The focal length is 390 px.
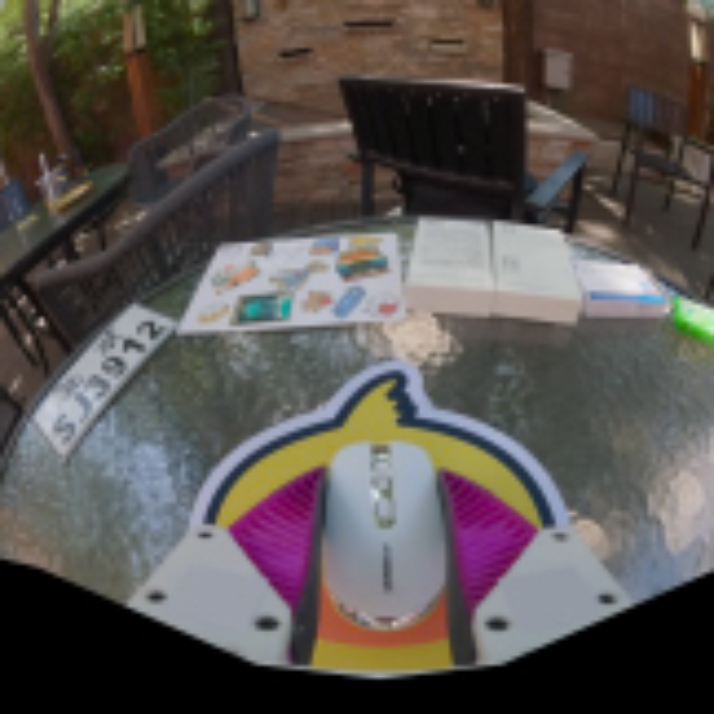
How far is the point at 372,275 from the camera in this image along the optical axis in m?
0.36

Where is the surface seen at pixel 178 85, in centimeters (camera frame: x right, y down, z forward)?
(-162.0, -231.2, 245.7)

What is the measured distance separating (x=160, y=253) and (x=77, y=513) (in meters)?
0.45

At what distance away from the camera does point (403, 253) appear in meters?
0.38

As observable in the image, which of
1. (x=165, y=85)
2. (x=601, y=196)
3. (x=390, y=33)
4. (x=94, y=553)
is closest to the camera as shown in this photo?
(x=94, y=553)

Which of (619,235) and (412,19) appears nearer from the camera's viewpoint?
(619,235)

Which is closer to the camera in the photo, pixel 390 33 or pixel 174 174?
pixel 174 174

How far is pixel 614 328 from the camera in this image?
11.23 inches

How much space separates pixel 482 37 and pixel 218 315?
3.91 meters

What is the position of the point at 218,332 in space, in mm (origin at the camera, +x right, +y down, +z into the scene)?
(-124, -20, 327)

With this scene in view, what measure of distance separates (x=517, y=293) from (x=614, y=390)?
113 millimetres

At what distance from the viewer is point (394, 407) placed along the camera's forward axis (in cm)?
25.8

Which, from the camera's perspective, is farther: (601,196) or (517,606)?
(601,196)

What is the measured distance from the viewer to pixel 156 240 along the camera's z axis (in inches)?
20.45

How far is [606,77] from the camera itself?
274.0 centimetres

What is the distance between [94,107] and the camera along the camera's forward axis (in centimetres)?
264.7

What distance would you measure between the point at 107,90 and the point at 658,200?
16.902ft

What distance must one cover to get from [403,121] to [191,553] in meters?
0.88

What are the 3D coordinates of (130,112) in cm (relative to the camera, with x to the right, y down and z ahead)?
(-239.4, -242.3, 280.2)

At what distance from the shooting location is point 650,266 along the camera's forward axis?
4.891 feet

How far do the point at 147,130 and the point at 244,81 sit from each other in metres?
1.16

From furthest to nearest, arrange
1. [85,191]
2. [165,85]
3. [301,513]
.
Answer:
1. [165,85]
2. [85,191]
3. [301,513]

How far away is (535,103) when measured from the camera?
227.8cm
